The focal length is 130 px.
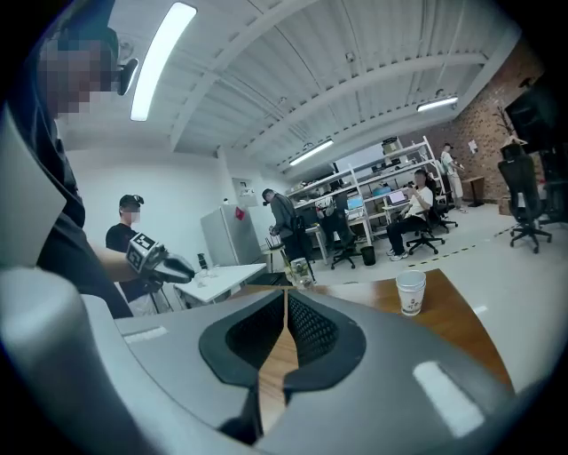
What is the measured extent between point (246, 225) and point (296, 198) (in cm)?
252.5

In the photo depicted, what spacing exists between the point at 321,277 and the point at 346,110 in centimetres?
328.1

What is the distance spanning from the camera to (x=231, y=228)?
61.98 inches

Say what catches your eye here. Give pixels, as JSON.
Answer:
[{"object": "clear glass container", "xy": [300, 270]}, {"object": "upright white paper cup", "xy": [409, 292]}]

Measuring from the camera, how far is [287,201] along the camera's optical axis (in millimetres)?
1882

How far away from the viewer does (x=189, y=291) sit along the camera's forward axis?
84.5 centimetres

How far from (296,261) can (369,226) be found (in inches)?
115.97

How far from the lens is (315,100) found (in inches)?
67.69

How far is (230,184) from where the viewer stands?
87.25 inches

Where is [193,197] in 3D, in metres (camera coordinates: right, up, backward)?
(-1.453, 0.401, -1.813)

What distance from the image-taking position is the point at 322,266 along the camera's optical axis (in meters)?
2.56

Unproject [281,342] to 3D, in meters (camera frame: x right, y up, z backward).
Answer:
(-0.017, -0.332, -0.303)

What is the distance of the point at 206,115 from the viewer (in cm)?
145.7

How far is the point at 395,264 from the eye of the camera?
1605 mm

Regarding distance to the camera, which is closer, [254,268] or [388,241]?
[254,268]

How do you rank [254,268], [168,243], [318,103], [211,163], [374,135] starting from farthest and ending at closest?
1. [374,135]
2. [211,163]
3. [318,103]
4. [168,243]
5. [254,268]

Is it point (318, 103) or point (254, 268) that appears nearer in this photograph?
point (254, 268)

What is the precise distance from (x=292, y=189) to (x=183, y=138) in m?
2.83
